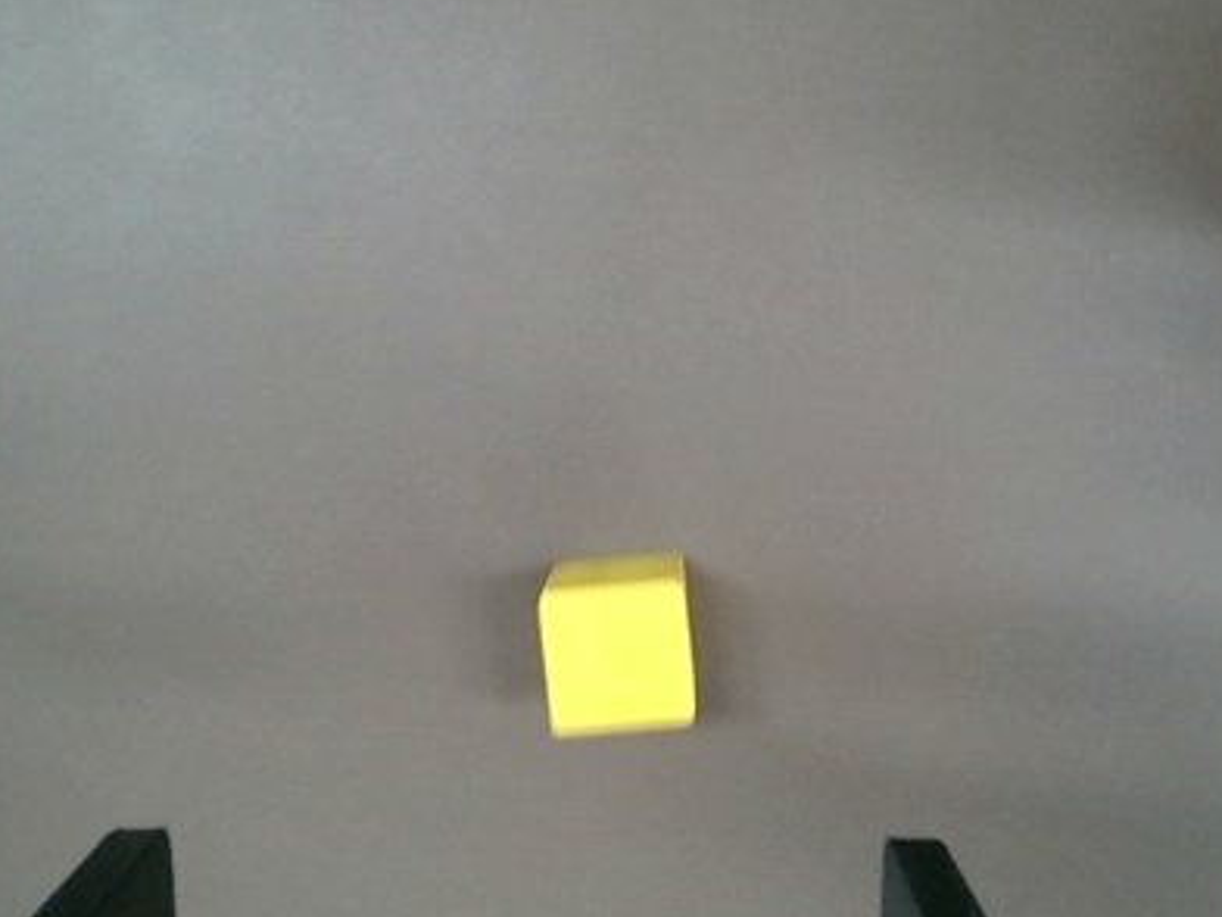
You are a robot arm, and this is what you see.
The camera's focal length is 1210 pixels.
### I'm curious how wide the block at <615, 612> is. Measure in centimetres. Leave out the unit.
5.1

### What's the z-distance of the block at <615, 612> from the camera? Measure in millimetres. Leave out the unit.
409

